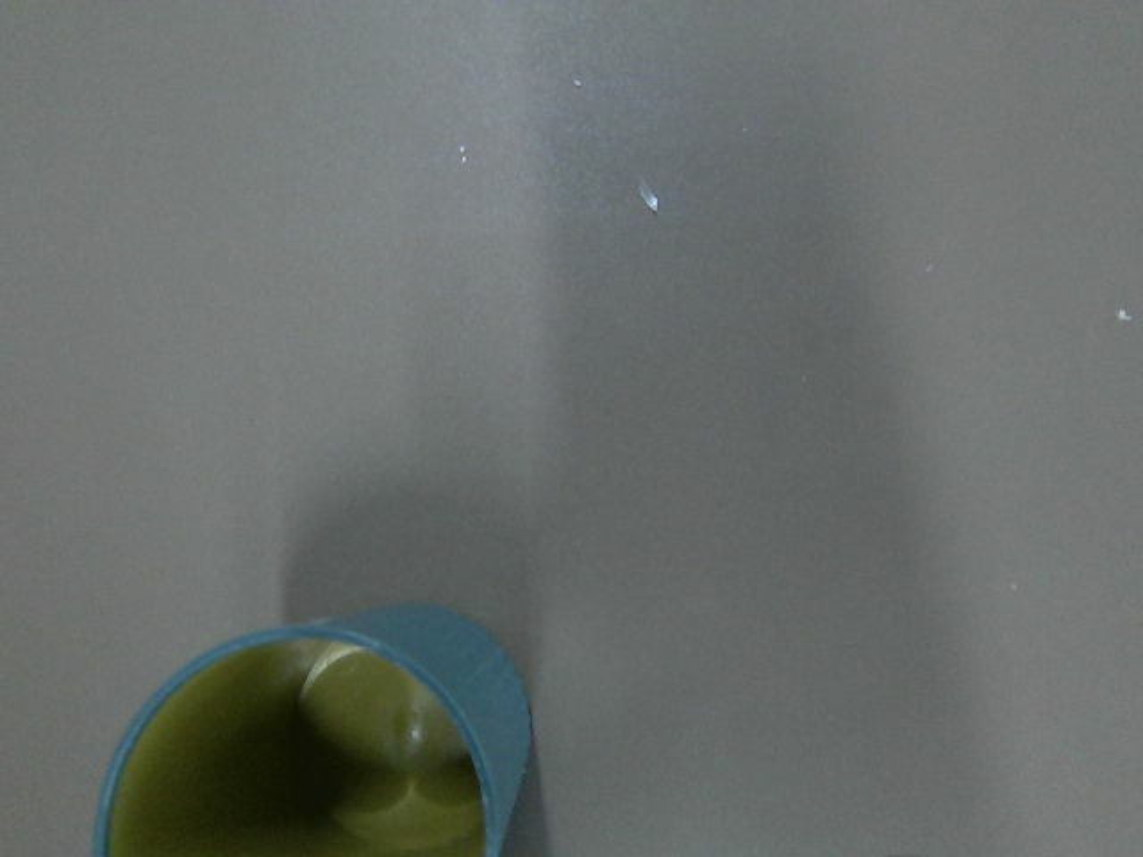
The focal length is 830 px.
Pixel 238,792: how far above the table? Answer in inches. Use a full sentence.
Pixel 238,792 is 1.6 inches above the table.
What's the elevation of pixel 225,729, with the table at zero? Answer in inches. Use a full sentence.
Relative to the table, the height of pixel 225,729 is 1.9 inches.
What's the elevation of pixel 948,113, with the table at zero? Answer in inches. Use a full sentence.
Pixel 948,113 is 0.0 inches above the table.
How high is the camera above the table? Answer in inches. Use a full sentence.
The lens's height over the table is 10.7 inches.
